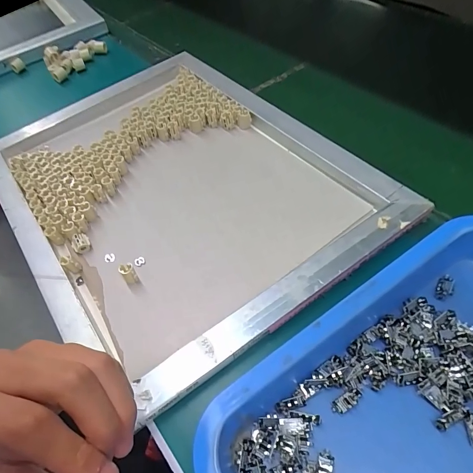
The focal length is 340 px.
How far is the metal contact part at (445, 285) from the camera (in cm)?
30.6
